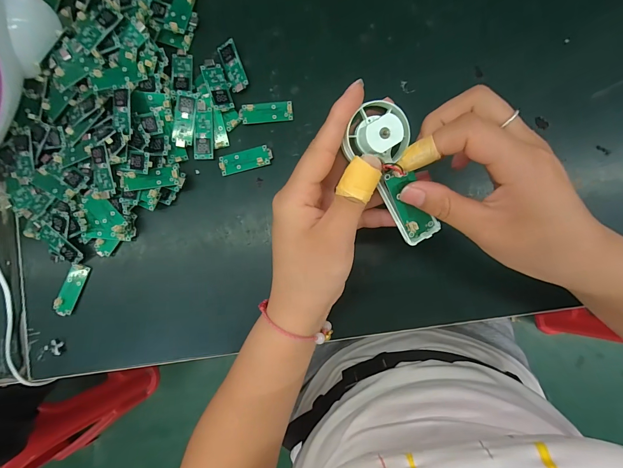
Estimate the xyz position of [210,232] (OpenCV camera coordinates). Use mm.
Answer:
(-96, -1, 296)

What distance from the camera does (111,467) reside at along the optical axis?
1.063 m

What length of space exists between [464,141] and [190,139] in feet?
0.786

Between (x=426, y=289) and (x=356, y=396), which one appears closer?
(x=426, y=289)

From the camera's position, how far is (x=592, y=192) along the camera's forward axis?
27.5cm

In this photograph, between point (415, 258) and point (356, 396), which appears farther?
point (356, 396)

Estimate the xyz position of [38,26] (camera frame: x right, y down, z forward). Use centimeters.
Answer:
(-25.3, -19.2, 28.8)

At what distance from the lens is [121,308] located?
299mm

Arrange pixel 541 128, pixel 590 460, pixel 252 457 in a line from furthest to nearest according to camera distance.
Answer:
pixel 541 128
pixel 252 457
pixel 590 460

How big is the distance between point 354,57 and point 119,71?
21.6cm

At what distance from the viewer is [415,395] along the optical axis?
11.19 inches

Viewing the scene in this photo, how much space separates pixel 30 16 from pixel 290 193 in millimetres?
316

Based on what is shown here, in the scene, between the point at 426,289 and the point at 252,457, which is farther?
the point at 426,289

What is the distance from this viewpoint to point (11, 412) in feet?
1.901

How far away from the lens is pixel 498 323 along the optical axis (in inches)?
16.37

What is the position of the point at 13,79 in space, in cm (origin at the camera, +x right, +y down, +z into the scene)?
(-26.9, -13.9, 27.9)

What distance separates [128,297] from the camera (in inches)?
11.70

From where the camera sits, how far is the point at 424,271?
0.281m

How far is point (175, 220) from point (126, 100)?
0.112m

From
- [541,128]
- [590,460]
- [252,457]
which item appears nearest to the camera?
[590,460]

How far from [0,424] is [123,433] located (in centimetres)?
57.9

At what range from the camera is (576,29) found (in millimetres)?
281

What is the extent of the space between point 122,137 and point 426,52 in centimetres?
28.8
